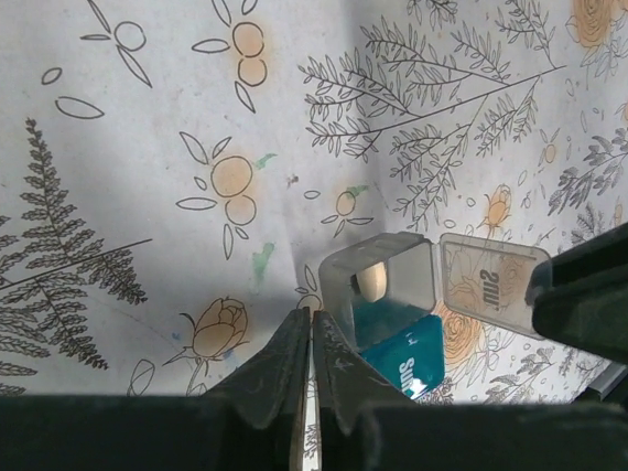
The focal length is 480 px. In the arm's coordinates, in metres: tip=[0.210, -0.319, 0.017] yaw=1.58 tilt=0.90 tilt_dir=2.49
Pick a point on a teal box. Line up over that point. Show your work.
Teal box: pixel (405, 357)
Going straight down, the gripper lands at: (295, 314)
Error right in the picture ≈ 0.024 m
Error up in the picture ≈ -0.012 m
Picture right, in the arm's axes = (cos(yaw), sin(yaw)) = (cos(1.58), sin(1.58)) = (-0.009, 1.000)
Picture up, in the arm's axes = (-sin(yaw), cos(yaw)) = (-1.000, -0.009)
Move = error right · picture right + error up · picture up = 0.024 · (-0.009, 1.000) + (-0.012) · (-1.000, -0.009) = (0.012, 0.024) m
New position = tip + move = (0.210, -0.319) + (0.012, 0.024) = (0.222, -0.295) m
Length of the move = √(0.012² + 0.024²) = 0.027 m
Lined up to begin with (within 0.02 m)? 0.027 ≥ 0.02, so no
